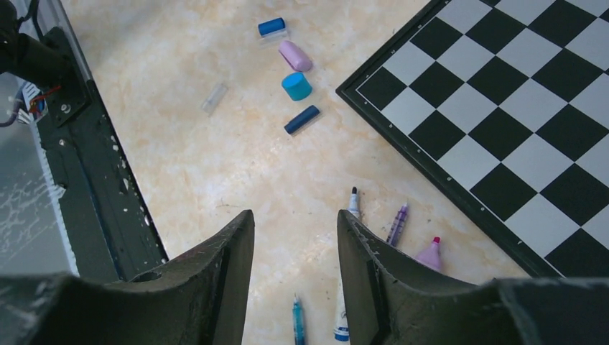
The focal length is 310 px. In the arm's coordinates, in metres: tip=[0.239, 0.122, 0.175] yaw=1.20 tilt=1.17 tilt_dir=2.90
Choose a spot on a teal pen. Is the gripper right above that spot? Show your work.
Teal pen: at (296, 310)
Where the gripper would land: (349, 241)
Offset right in the image ≈ -0.052 m
Offset up in the image ≈ -0.064 m
Image right, in the arm's axes = (cos(yaw), sin(yaw)) = (cos(1.20), sin(1.20)) = (0.362, 0.932)
Image up, in the arm's axes = (-sin(yaw), cos(yaw)) = (-0.932, 0.362)
Move = offset right * image right + offset up * image up = -0.052 * (0.362, 0.932) + (-0.064) * (-0.932, 0.362) = (0.041, -0.072) m
Target = tip + move = (0.239, 0.122) + (0.041, -0.072) = (0.280, 0.050) m
Length of the move = sqrt(0.041^2 + (-0.072)^2) = 0.083 m
Lined up (within 0.02 m)? 0.083 >= 0.02, so no
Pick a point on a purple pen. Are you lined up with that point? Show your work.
Purple pen: at (402, 213)
Where the gripper would land: (349, 241)
Offset right in the image ≈ 0.051 m
Offset up in the image ≈ 0.023 m
Image right, in the arm's axes = (cos(yaw), sin(yaw)) = (cos(1.20), sin(1.20)) = (0.362, 0.932)
Image up, in the arm's axes = (-sin(yaw), cos(yaw)) = (-0.932, 0.362)
Move = offset right * image right + offset up * image up = 0.051 * (0.362, 0.932) + 0.023 * (-0.932, 0.362) = (-0.003, 0.056) m
Target = tip + move = (0.239, 0.122) + (-0.003, 0.056) = (0.236, 0.178) m
Length of the move = sqrt((-0.003)^2 + 0.056^2) = 0.056 m
Lined up (within 0.02 m)? 0.056 >= 0.02, so no
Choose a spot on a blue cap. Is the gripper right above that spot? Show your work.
Blue cap: at (294, 84)
Where the gripper would land: (349, 241)
Offset right in the image ≈ -0.046 m
Offset up in the image ≈ 0.161 m
Image right, in the arm's axes = (cos(yaw), sin(yaw)) = (cos(1.20), sin(1.20)) = (0.362, 0.932)
Image up, in the arm's axes = (-sin(yaw), cos(yaw)) = (-0.932, 0.362)
Move = offset right * image right + offset up * image up = -0.046 * (0.362, 0.932) + 0.161 * (-0.932, 0.362) = (-0.167, 0.015) m
Target = tip + move = (0.239, 0.122) + (-0.167, 0.015) = (0.072, 0.137) m
Length of the move = sqrt((-0.167)^2 + 0.015^2) = 0.168 m
Lined up (within 0.02 m)? 0.168 >= 0.02, so no
